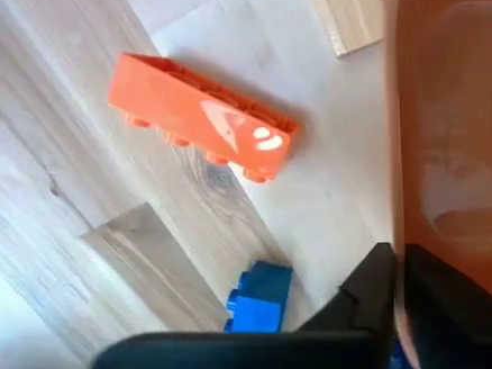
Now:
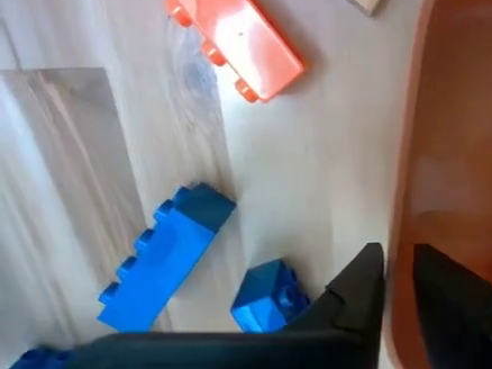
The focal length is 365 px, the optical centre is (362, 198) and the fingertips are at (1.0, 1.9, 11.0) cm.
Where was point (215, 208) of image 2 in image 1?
[276, 279]
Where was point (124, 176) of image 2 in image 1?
[197, 282]
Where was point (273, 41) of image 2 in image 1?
[257, 124]
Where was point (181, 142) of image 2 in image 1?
[227, 235]
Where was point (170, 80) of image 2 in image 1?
[197, 189]
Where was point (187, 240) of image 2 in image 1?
[261, 318]
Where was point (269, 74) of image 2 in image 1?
[266, 153]
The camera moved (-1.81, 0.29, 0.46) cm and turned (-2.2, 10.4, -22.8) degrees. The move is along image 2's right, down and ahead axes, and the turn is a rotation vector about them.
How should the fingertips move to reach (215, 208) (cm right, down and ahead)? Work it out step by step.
Match in image 1: (276, 279)
Lens distortion: small
Corrected for the turn = (276, 279) rotated by (2.2, -10.4, 22.8) degrees = (180, 214)
Disparity in x = 180 - 215 = -35 px
Pixels from centre = 180 - 362 = -182 px
Depth = (focal length * move right - pixels from centre * move ahead) / disparity = (365 * (-1.81) - (-182) * 0.46) / (-35) = (-660.65 - (-83.72)) / (-35) = -576.93 / (-35) = 16.5 cm
Right of the camera = (x - centre x) * depth / focal length = (215 - 362) * 16.5 / 365 = -6.6 cm
Down from the camera = (y - centre y) * depth / focal length = (208 - 198) * 16.5 / 365 = 0.5 cm
Offset = (right, down, depth) - fingertips = (-6.6, 0.5, 16.5) - (1.0, 1.9, 11.0) = (-7.6, -1.4, 5.5) cm
Between the fingers? no
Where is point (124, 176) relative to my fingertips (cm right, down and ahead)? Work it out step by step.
Match in image 1: (197, 282)
Lens distortion: small
Corrected for the turn = (197, 282) rotated by (2.2, -10.4, 22.8) degrees = (92, 185)
Disparity in x = 92 - 124 = -32 px
Pixels from centre = 92 - 362 = -270 px
Depth = (focal length * move right - pixels from centre * move ahead) / disparity = (365 * (-1.81) - (-270) * 0.46) / (-32) = (-660.65 - (-124.2)) / (-32) = -536.45 / (-32) = 16.8 cm
Right of the camera = (x - centre x) * depth / focal length = (124 - 362) * 16.8 / 365 = -11.0 cm
Down from the camera = (y - centre y) * depth / focal length = (176 - 198) * 16.8 / 365 = -1.0 cm
Offset = (right, down, depth) - fingertips = (-11.0, -1.0, 16.8) - (1.0, 1.9, 11.0) = (-12.0, -2.9, 5.8) cm
Between the fingers? no
